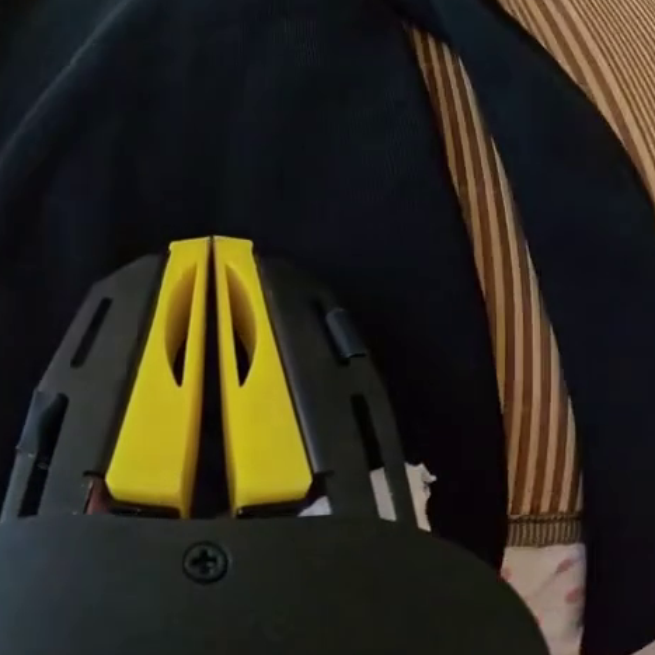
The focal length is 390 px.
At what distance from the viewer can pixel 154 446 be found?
65 millimetres

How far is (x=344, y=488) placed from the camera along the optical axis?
0.225 ft

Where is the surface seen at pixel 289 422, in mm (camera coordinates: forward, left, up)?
(76, 7, -18)

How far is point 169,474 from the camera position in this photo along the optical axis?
6.2cm

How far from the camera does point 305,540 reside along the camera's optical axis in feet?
0.177

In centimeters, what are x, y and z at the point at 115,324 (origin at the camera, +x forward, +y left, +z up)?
(8.1, 4.8, 0.0)

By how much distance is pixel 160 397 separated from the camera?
72mm

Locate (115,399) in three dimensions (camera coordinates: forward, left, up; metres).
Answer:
(0.068, 0.040, -0.015)

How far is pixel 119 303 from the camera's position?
0.280 ft

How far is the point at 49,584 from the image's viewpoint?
0.039m

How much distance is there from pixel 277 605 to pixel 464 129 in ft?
0.657

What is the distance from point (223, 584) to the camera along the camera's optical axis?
0.155 ft

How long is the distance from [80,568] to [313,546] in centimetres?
3.3

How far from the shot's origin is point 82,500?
54 mm
